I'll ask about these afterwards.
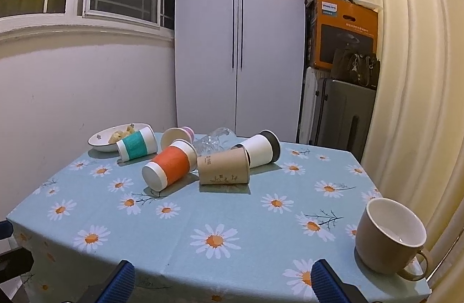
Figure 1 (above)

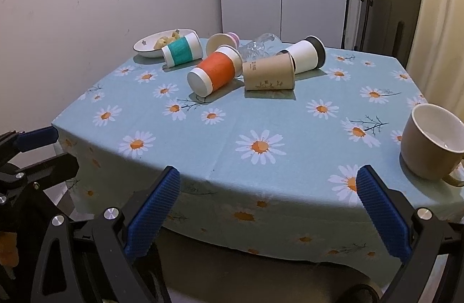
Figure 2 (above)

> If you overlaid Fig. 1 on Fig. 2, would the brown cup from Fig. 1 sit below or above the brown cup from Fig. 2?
Below.
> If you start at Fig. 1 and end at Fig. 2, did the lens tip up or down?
Down.
